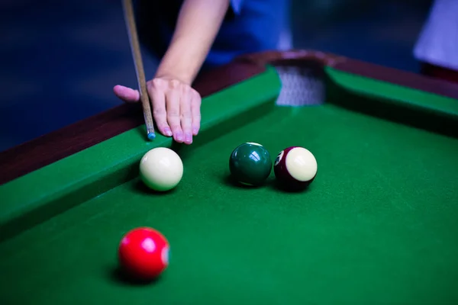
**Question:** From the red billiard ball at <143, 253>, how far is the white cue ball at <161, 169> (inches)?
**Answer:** 6.6 inches

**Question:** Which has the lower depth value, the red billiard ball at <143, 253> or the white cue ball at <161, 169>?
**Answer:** the red billiard ball

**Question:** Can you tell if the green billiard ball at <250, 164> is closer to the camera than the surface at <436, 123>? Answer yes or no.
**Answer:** yes

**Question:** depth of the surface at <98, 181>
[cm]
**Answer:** 101.2 centimeters

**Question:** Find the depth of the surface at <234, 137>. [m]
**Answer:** 1.195 meters

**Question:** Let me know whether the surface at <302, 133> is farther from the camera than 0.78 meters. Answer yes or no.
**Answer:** yes

